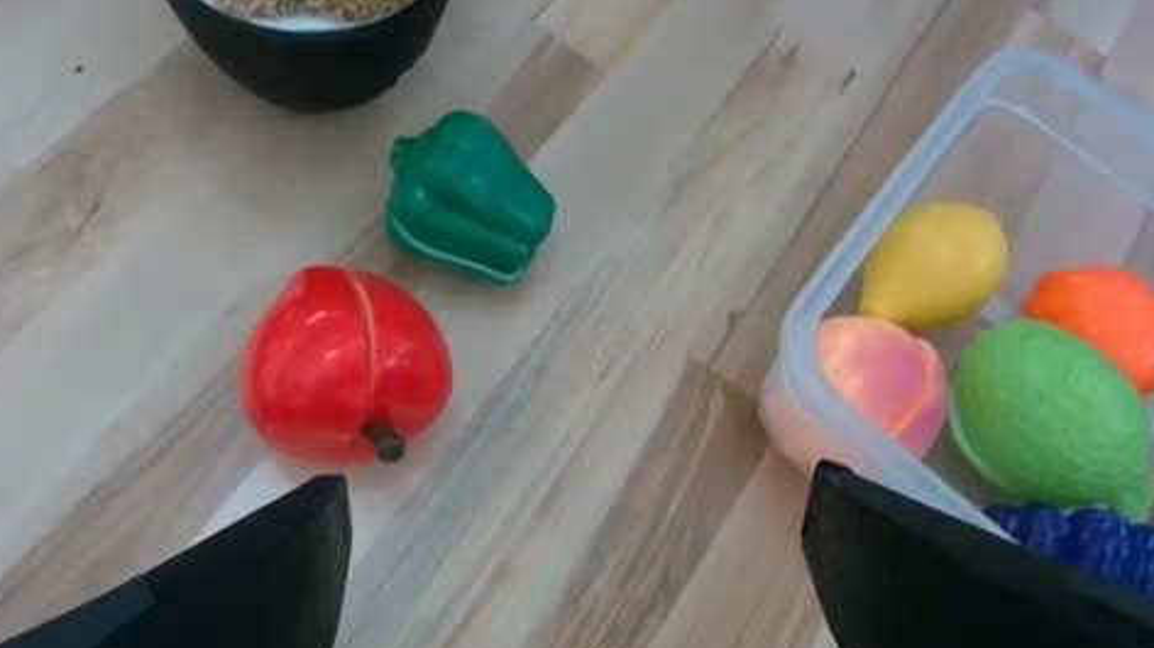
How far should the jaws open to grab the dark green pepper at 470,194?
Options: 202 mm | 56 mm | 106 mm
56 mm
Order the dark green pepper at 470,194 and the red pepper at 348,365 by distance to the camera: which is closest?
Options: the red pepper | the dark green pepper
the red pepper
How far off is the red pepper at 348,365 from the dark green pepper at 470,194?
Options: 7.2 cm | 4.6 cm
7.2 cm
